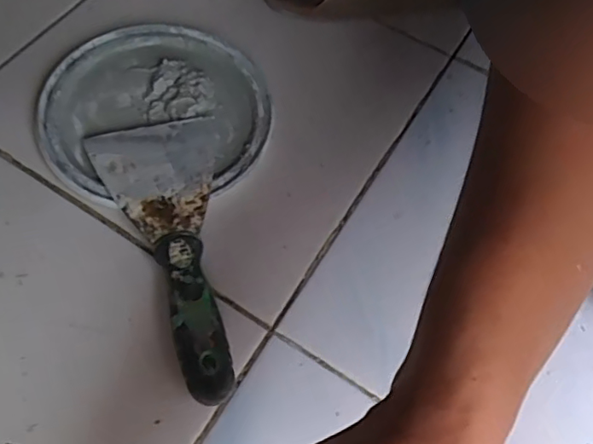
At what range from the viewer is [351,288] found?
15.05 inches

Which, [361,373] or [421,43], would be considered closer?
[361,373]

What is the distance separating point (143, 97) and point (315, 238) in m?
0.175

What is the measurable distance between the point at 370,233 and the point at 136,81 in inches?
8.65

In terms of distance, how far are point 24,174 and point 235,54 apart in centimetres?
19.2

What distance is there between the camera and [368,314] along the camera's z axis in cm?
37.5

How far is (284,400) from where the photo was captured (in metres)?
0.339

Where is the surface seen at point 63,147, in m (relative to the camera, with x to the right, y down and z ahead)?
(-0.169, -0.054, 0.391)

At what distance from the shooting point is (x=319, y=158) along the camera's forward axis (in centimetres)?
43.0

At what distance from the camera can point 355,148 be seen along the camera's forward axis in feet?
1.450

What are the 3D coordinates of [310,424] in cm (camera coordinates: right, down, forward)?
(0.8, 12.1, 33.5)

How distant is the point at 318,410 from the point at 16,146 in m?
0.283

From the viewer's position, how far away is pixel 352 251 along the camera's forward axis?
395mm

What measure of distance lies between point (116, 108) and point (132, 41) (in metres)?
0.067

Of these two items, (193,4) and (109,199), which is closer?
(109,199)

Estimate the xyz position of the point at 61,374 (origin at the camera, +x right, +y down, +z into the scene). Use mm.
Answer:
(-142, 93, 326)

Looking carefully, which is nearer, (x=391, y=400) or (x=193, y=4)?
(x=391, y=400)

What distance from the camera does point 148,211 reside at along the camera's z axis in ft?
1.217

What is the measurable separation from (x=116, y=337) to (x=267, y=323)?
96 millimetres

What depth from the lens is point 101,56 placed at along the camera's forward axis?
0.440 m

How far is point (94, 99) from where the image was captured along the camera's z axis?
0.422 meters

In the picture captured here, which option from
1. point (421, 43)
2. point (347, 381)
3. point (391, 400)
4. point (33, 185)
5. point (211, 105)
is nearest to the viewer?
point (391, 400)

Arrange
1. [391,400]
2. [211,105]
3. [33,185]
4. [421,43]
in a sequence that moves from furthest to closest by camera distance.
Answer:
[421,43] → [211,105] → [33,185] → [391,400]
